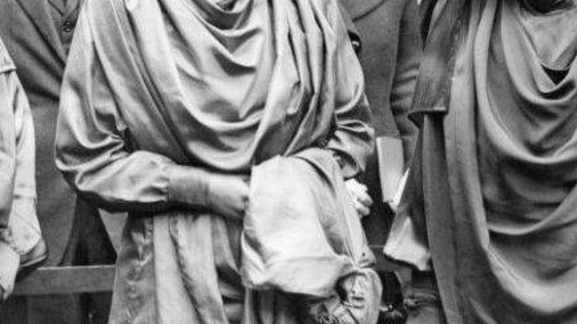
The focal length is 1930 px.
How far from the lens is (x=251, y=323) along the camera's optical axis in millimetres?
4995

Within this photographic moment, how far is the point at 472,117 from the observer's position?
5.46 metres

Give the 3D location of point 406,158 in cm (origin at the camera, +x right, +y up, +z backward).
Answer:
(41, 1, -670)

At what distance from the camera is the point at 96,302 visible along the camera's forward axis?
7.00 metres

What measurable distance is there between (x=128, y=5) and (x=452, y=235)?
113 centimetres

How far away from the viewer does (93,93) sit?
16.9 feet

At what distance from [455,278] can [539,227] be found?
11.2 inches

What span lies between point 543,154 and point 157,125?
1.10 meters

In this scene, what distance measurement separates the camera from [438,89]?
5553 mm

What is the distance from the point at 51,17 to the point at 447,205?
1.76 meters

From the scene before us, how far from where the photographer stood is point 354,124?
5.32 metres

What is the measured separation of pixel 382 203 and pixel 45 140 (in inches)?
47.6

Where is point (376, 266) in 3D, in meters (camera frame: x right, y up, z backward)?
(0.29, -0.34, -6.31)

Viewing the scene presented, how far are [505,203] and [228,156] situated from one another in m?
0.87

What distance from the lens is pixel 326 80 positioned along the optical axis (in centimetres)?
524

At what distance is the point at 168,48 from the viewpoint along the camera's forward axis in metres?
5.06

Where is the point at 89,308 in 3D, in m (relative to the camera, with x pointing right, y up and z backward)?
(-0.73, -0.54, -7.06)

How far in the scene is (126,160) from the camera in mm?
5037
